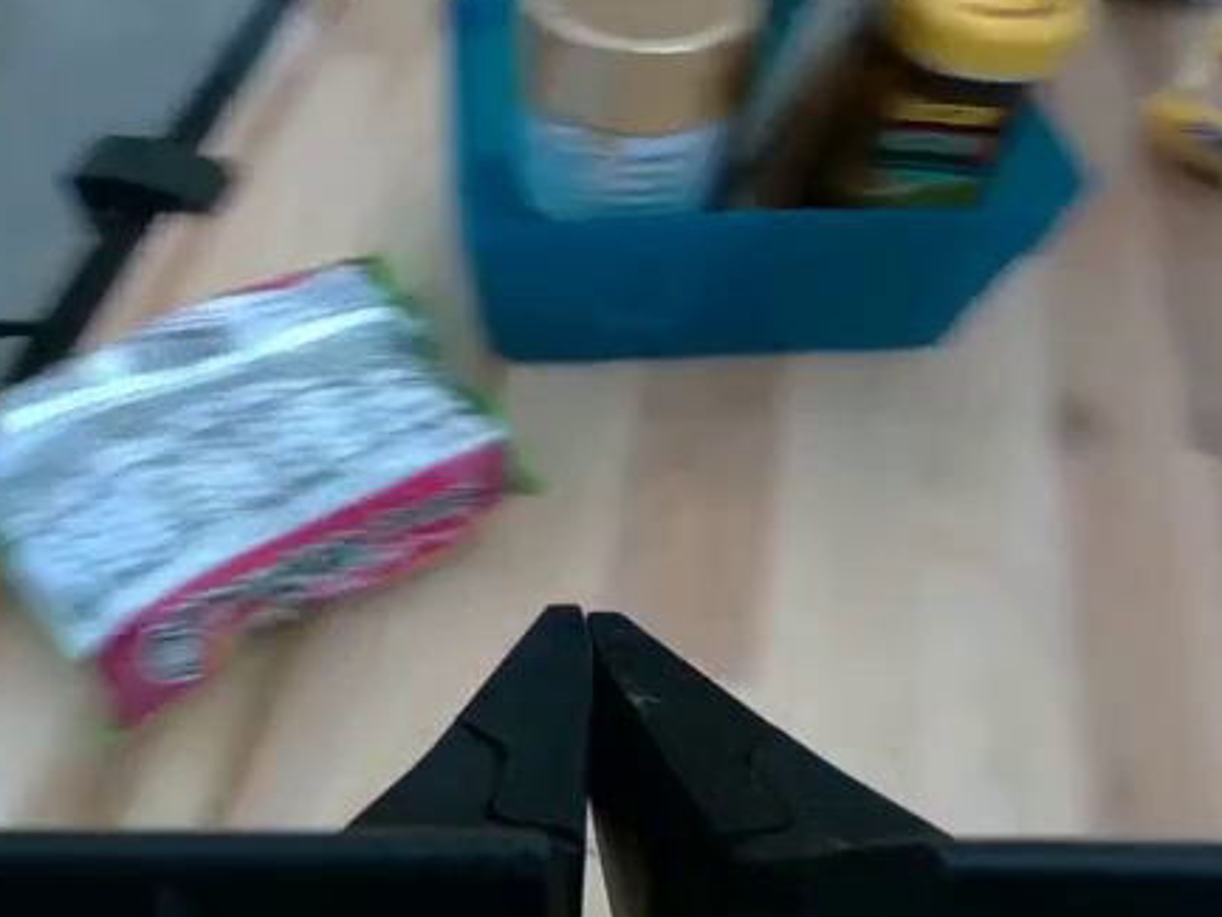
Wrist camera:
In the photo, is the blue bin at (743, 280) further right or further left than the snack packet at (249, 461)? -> Right
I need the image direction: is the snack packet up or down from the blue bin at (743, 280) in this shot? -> Down
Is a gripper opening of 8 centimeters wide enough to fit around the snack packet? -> No
